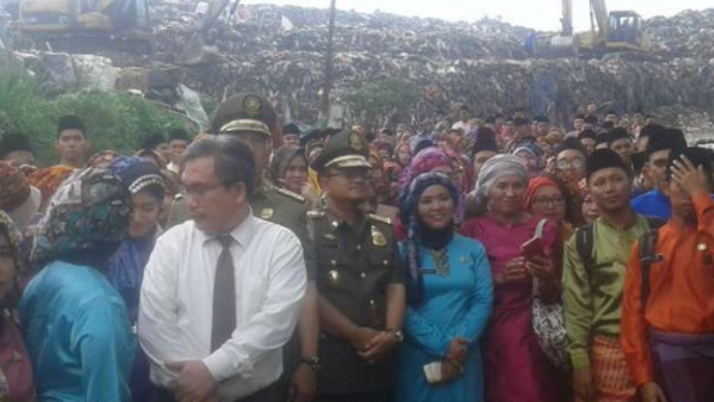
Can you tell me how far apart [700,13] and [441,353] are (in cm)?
3961

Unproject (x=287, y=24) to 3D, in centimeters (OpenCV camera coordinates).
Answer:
(-219, -557, 2851)

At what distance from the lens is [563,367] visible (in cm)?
382

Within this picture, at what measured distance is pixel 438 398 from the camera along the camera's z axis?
3.76 m

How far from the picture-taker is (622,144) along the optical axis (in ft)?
24.0

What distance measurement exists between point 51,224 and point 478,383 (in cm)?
191

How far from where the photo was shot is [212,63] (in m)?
21.5

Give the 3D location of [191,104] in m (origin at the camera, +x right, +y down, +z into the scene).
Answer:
(-3.18, -1.86, 17.40)

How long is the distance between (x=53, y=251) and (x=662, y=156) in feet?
10.4

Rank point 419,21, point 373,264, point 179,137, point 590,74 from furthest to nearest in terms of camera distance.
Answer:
point 419,21 → point 590,74 → point 179,137 → point 373,264

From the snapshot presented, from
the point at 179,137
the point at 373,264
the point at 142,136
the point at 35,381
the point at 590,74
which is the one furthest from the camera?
the point at 590,74

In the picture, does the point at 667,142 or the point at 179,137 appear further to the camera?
the point at 179,137

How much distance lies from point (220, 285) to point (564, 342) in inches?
61.5

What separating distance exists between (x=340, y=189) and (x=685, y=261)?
1.40m

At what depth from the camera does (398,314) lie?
3.69 metres

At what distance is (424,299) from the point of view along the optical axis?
385cm

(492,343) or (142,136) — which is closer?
(492,343)

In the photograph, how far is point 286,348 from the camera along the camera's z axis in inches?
134

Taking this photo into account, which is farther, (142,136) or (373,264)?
(142,136)

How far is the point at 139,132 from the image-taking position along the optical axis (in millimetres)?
12299

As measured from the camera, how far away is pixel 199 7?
29.6 m

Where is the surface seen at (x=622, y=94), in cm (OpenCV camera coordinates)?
(745, -299, 2532)

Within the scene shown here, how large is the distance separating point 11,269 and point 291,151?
326 centimetres
